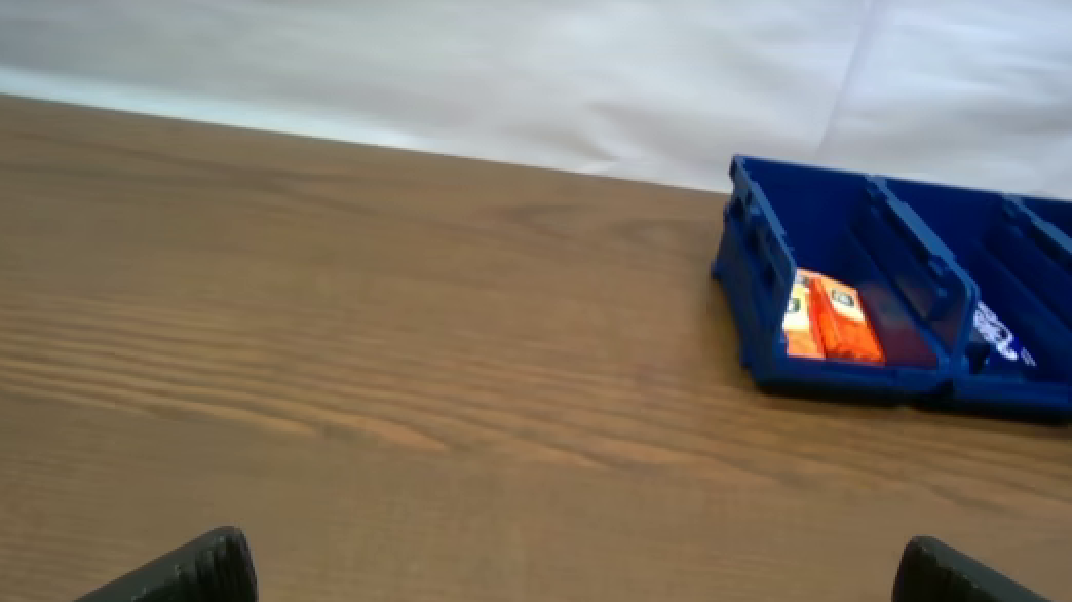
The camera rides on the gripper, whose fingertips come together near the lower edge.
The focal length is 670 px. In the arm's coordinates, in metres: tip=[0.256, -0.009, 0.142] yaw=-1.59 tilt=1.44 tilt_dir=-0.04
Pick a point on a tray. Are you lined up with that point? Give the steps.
Tray: pixel (947, 296)
Going straight down, the gripper lands: below the image
Error right in the image ≈ 0.205 m
Error up in the image ≈ 0.256 m
Image right, in the arm's axes = (cos(yaw), sin(yaw)) = (cos(-1.59), sin(-1.59)) = (-0.019, -1.000)
Image up, in the arm's axes = (-sin(yaw), cos(yaw)) = (1.000, -0.019)
Move = error right × image right + error up × image up = 0.205 × (-0.019, -1.000) + 0.256 × (1.000, -0.019) = (0.252, -0.210) m
New position = tip + move = (0.256, -0.009) + (0.252, -0.210) = (0.508, -0.219) m
Length of the move = √(0.252² + (-0.210)²) = 0.328 m
Lined up (within 0.02 m)? 0.328 ≥ 0.02, so no
